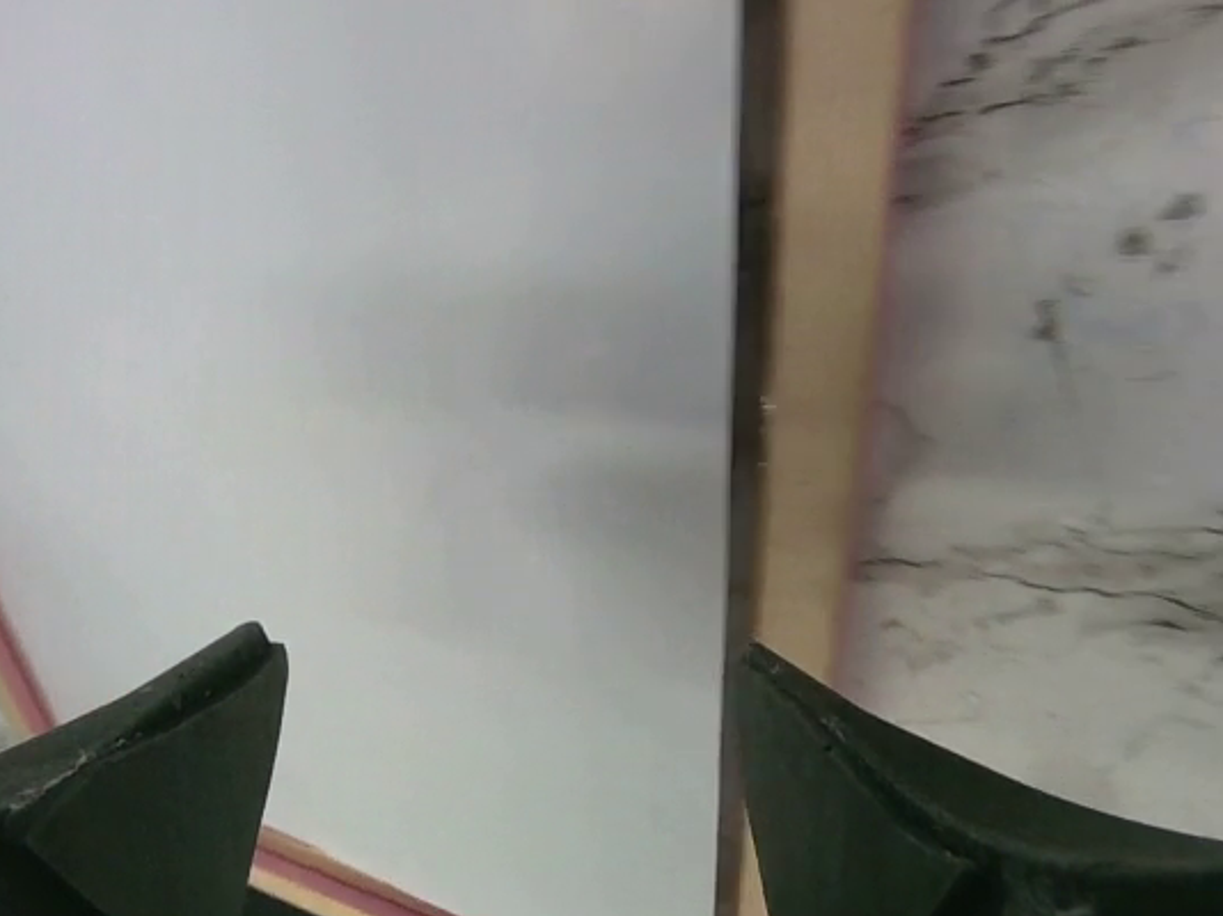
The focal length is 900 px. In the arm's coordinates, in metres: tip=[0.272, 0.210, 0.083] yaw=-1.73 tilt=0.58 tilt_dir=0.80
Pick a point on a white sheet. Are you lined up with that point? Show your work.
White sheet: at (308, 312)
Going straight down, the gripper lands at: (657, 489)
Offset right in the image ≈ -0.092 m
Offset up in the image ≈ 0.030 m
Image right, in the arm's axes = (cos(yaw), sin(yaw)) = (cos(-1.73), sin(-1.73)) = (-0.159, -0.987)
Image up, in the arm's axes = (-sin(yaw), cos(yaw)) = (0.987, -0.159)
Move = offset right · image right + offset up · image up = -0.092 · (-0.159, -0.987) + 0.030 · (0.987, -0.159) = (0.044, 0.086) m
Target = tip + move = (0.272, 0.210) + (0.044, 0.086) = (0.316, 0.296) m
Length of the move = √(0.044² + 0.086²) = 0.097 m
Lined up (within 0.02 m)? 0.097 ≥ 0.02, so no
